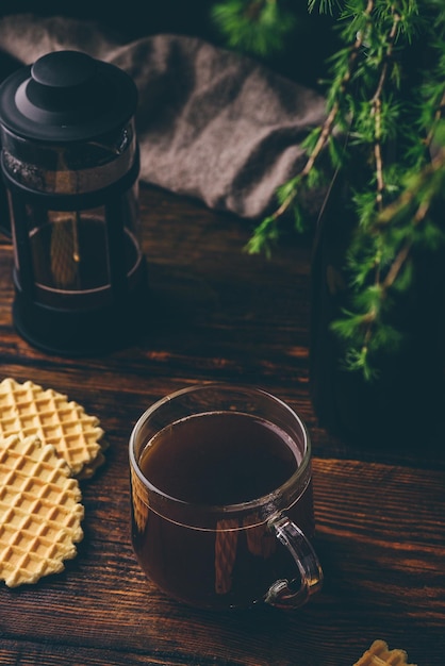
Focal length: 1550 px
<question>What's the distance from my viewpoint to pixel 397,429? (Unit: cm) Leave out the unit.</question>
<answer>85</answer>
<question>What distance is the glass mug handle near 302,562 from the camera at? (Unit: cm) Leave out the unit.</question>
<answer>71</answer>
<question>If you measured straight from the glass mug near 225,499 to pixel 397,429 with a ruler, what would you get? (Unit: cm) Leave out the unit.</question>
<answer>15</answer>
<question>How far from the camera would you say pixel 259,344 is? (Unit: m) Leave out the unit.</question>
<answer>0.91</answer>
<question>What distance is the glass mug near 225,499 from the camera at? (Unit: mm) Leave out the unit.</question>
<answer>739</answer>
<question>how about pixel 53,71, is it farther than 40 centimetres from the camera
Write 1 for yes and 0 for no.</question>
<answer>1</answer>
